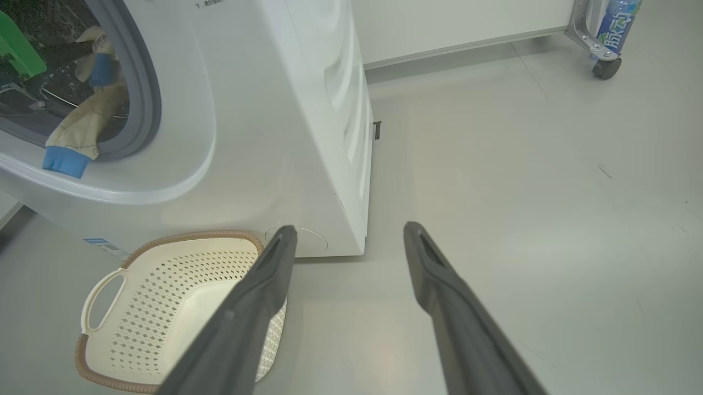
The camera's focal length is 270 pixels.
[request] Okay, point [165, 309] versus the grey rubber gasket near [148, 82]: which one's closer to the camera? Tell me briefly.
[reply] The grey rubber gasket near [148, 82], I think.
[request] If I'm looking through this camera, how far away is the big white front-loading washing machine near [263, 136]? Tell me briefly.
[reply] 285 millimeters from the camera.
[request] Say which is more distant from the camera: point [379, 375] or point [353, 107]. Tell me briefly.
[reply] Point [353, 107] is the more distant one.
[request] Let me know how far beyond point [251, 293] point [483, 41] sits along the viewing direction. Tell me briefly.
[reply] Estimated 644 millimeters.
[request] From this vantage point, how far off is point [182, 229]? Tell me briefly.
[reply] Its depth is about 464 millimeters.
